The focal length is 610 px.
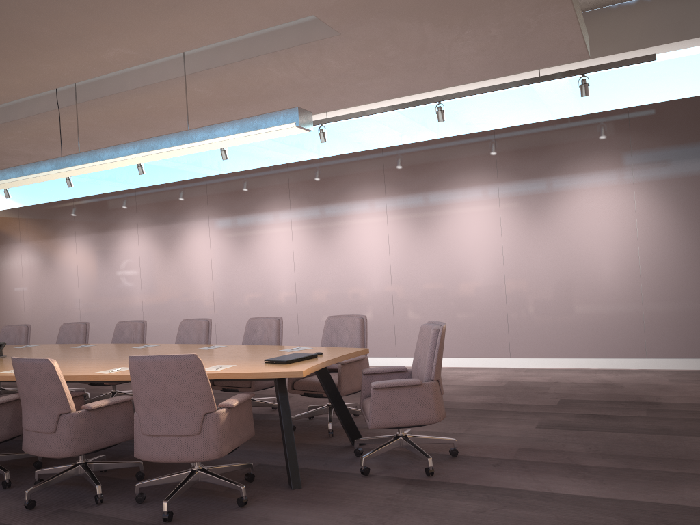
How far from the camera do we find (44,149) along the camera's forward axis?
7.41 meters

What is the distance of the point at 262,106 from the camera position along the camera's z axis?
20.3ft

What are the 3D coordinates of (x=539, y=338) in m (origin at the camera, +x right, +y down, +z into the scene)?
(2.35, 0.95, 7.53)

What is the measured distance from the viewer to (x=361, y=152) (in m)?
8.56

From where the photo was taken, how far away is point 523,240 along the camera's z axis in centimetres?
759

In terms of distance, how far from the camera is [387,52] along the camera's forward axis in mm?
4875

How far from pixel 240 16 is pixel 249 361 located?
2387mm

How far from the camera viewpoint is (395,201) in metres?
8.35

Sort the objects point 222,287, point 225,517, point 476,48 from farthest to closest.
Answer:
point 222,287
point 476,48
point 225,517

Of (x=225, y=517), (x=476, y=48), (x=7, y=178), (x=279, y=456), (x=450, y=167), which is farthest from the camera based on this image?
(x=450, y=167)

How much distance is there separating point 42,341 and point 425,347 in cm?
981

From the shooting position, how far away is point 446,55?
5.03 metres

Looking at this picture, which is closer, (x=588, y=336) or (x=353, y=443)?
(x=353, y=443)

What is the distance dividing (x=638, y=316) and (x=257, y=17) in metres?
5.44

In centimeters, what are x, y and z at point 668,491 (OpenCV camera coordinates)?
(180, 129, 342)

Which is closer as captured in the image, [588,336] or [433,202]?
[588,336]

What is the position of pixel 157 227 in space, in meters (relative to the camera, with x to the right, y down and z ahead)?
(-3.26, -0.59, 10.28)

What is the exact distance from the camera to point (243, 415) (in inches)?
150

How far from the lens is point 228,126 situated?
4522 millimetres

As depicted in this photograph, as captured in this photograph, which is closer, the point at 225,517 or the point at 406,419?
the point at 225,517

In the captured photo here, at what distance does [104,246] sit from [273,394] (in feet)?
18.2

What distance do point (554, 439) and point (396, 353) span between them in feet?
12.9

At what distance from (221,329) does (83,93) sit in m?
4.88
